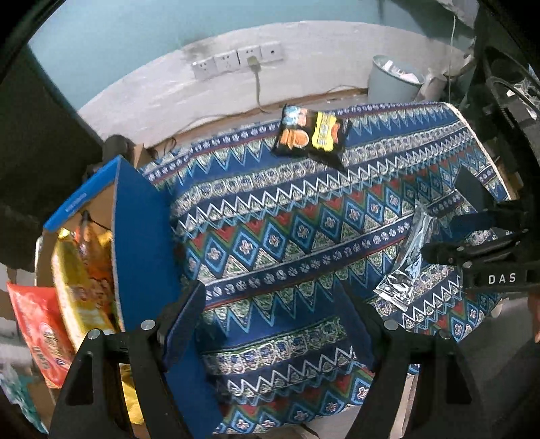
shallower of the point at column 128, row 103 and the point at column 223, row 253	point at column 223, row 253
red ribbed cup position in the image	No red ribbed cup in view
pixel of the grey bin	column 393, row 79
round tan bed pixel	Not found
